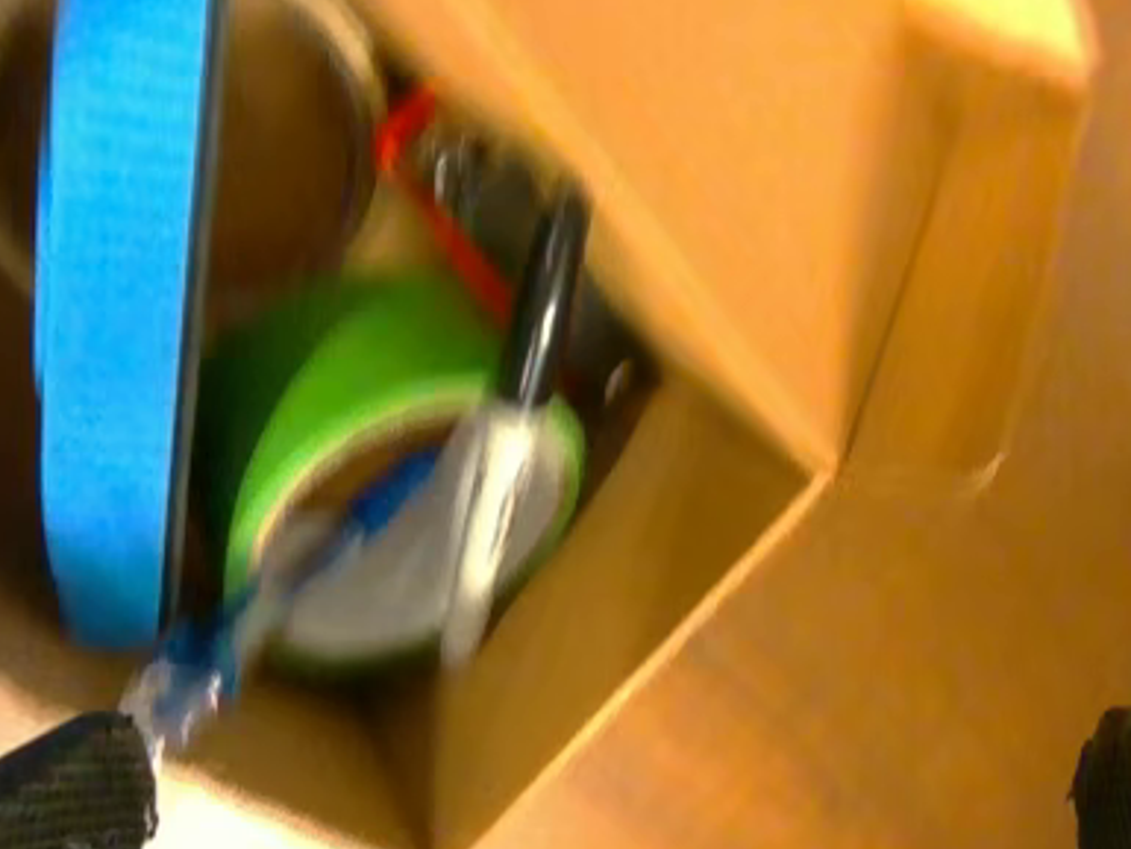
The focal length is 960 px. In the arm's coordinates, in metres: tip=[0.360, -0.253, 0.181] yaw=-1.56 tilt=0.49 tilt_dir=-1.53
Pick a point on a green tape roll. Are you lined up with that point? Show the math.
Green tape roll: pixel (339, 386)
Spot straight below the gripper: (316, 324)
Error right in the picture ≈ 0.001 m
Error up in the picture ≈ -0.008 m
Picture right, in the arm's axes = (cos(yaw), sin(yaw)) = (cos(-1.56), sin(-1.56)) = (0.011, -1.000)
Picture up, in the arm's axes = (-sin(yaw), cos(yaw)) = (1.000, 0.011)
Move = error right × picture right + error up × picture up = 0.001 × (0.011, -1.000) + (-0.008) × (1.000, 0.011) = (-0.008, -0.001) m
Target = tip + move = (0.360, -0.253) + (-0.008, -0.001) = (0.352, -0.254) m
Length of the move = √((-0.008)² + (-0.001)²) = 0.008 m
Lined up (within 0.02 m)? 0.008 < 0.02, so yes
